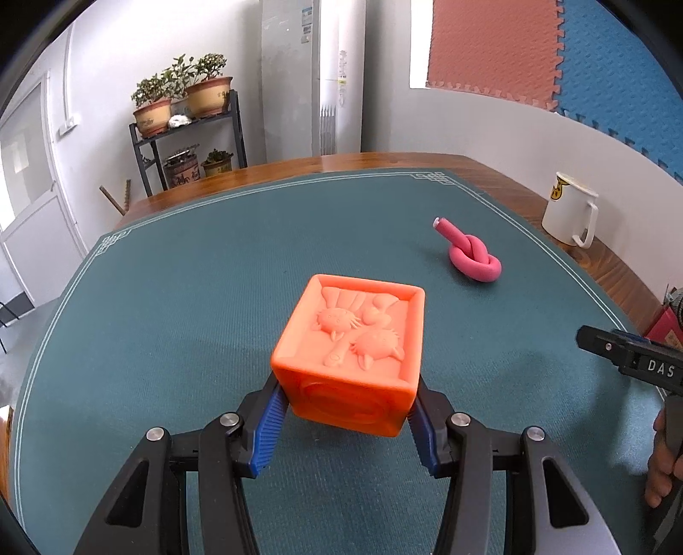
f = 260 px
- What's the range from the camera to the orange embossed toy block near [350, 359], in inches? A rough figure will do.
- 4 in
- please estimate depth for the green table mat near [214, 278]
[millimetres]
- 241 mm
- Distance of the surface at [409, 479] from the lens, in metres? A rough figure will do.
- 0.12 m
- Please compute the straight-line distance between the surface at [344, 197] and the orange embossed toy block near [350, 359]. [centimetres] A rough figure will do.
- 34 cm
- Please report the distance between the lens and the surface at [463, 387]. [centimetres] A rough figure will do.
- 16 cm
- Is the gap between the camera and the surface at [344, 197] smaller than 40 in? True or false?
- True
